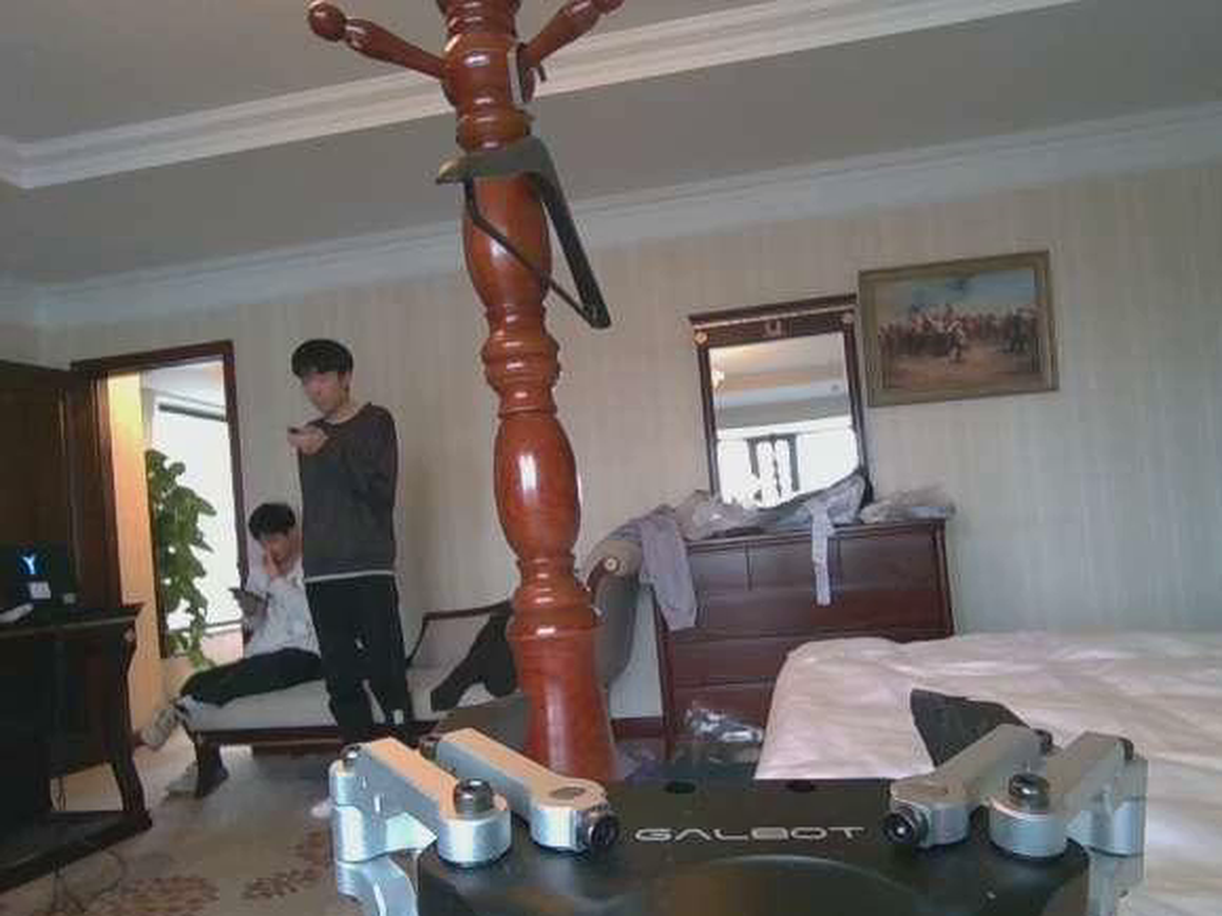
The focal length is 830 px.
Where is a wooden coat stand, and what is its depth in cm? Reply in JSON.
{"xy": [486, 72], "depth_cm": 77.4}
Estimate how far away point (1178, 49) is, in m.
3.031
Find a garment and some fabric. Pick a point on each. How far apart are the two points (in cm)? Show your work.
Garment: at (353, 611), depth ≈ 302.2 cm
Fabric: at (349, 480), depth ≈ 303.1 cm
Gap in the image plane ≈ 47.8 cm
Depth gap = 303.1 - 302.2 = 0.9 cm
Total distance = √(gap in the image plane² + depth gap²) = √(47.8² + 0.9²) = 47.8 cm
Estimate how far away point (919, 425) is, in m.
3.687
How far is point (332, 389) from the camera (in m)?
3.146
